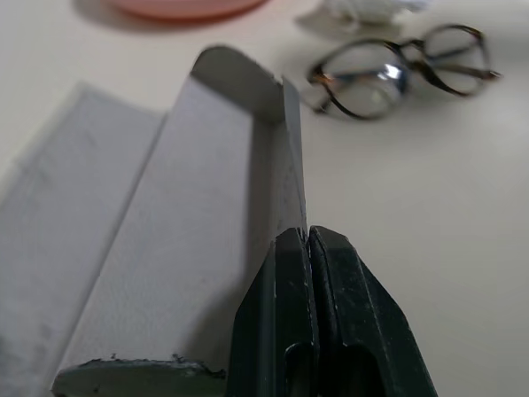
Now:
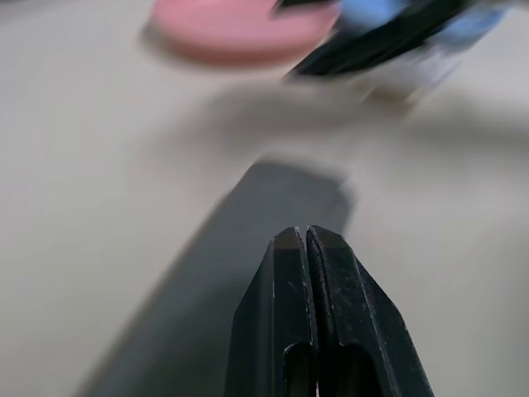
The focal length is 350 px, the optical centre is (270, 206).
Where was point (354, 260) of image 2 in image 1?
on the gripper
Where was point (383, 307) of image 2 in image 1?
on the gripper
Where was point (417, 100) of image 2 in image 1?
[395, 18]
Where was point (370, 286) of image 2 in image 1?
on the gripper
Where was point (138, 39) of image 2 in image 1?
[61, 8]
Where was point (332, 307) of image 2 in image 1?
on the gripper
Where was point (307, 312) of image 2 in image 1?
on the gripper
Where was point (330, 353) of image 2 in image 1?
on the gripper
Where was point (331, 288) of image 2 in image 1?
on the gripper
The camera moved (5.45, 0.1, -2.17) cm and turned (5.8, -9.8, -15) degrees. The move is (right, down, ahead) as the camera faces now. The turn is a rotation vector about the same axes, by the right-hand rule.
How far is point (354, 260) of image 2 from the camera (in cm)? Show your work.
Match in image 1: it moves with the camera, so can't triangulate
Depth by eye ≈ 7.4 cm
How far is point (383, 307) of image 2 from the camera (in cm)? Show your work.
Match in image 1: it moves with the camera, so can't triangulate
Depth by eye ≈ 6.6 cm
